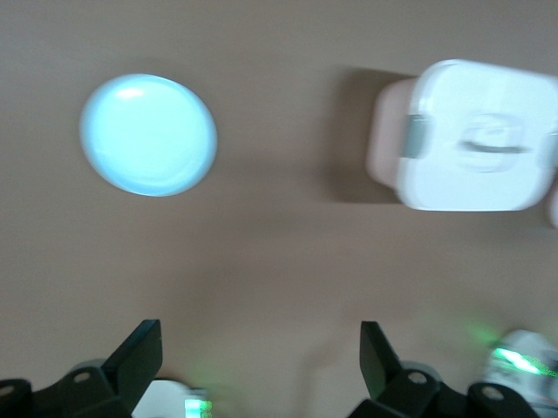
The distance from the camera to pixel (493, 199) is 0.62 m.
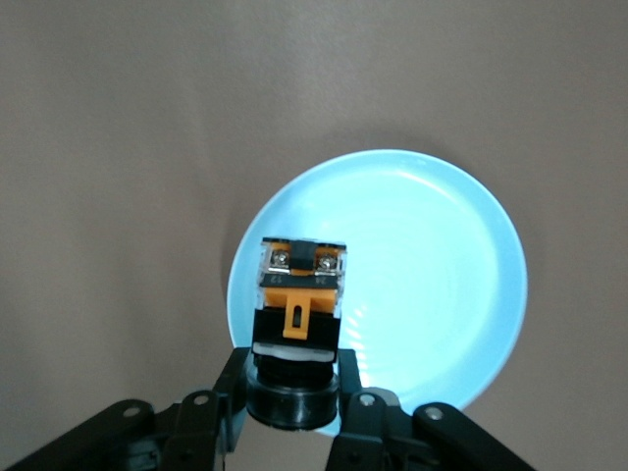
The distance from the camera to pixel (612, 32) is 0.23 m.
